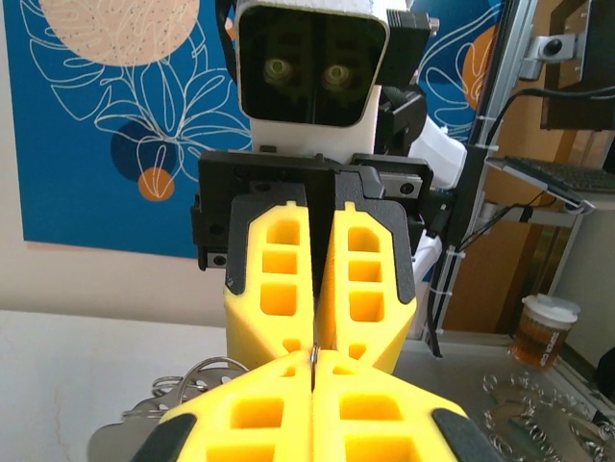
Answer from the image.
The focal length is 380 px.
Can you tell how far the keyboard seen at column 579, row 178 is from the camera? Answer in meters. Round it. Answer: Approximately 0.62 m.
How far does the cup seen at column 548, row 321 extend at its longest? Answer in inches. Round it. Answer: I make the cup seen at column 548, row 321 about 6 in.
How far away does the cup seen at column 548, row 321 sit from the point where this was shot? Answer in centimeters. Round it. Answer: 72 cm from the camera.
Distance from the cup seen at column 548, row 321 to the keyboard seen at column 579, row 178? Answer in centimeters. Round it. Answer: Best guess: 28 cm.
